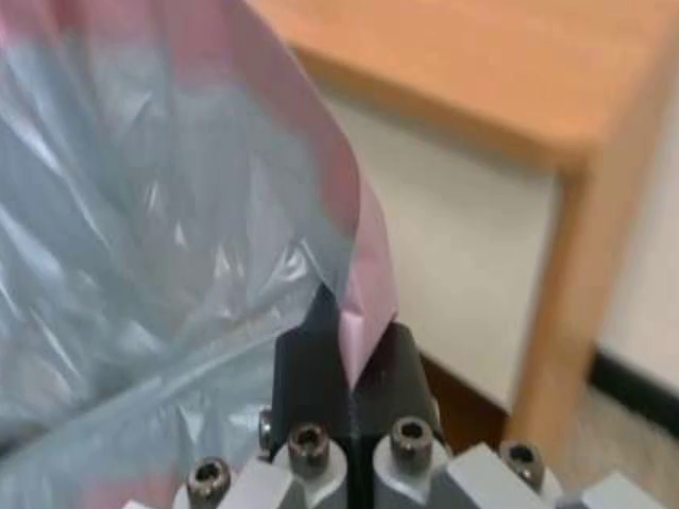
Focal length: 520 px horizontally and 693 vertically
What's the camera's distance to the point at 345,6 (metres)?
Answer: Roughly 0.40 metres.
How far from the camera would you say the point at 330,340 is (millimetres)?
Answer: Roughly 123 millimetres.
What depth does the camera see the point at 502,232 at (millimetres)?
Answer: Roughly 323 millimetres.
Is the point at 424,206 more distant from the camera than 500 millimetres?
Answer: No.
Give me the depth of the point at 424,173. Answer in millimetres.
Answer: Roughly 344 millimetres.
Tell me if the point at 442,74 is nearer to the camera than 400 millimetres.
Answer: Yes.
